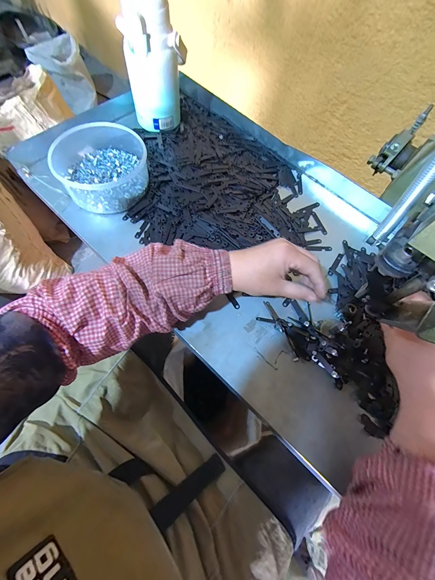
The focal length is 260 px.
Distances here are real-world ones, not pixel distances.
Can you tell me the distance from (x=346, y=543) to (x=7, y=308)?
40.7cm

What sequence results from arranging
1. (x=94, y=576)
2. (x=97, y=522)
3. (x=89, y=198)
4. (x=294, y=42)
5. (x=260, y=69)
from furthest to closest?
1. (x=260, y=69)
2. (x=294, y=42)
3. (x=89, y=198)
4. (x=97, y=522)
5. (x=94, y=576)

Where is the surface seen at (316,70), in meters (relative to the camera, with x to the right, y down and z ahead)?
(0.398, -0.878, 1.028)

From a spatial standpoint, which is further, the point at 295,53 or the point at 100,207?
the point at 295,53

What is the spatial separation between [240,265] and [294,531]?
0.460 metres

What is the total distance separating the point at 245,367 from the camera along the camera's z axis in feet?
1.153

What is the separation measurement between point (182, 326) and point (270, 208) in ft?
0.867

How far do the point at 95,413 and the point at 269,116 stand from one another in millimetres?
1485

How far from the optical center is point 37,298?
277 mm

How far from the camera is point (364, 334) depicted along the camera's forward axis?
1.214ft

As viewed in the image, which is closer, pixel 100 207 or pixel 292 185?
pixel 100 207

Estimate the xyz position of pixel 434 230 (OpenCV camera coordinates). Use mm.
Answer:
(127, -35, 150)

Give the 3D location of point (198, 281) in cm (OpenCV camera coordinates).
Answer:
(-2.2, -1.0, 29.9)

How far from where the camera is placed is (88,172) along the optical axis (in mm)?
448

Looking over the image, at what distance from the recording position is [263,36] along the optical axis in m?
1.066

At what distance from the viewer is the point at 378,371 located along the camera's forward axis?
0.354 m

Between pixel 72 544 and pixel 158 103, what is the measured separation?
0.633 meters

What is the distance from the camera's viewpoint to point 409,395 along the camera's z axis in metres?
0.256

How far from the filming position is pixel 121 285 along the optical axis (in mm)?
296

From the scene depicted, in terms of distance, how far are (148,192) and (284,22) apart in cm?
106.5

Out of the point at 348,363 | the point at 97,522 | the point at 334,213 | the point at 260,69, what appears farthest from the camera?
the point at 260,69

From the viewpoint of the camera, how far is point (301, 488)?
17.49 inches

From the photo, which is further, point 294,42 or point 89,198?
point 294,42
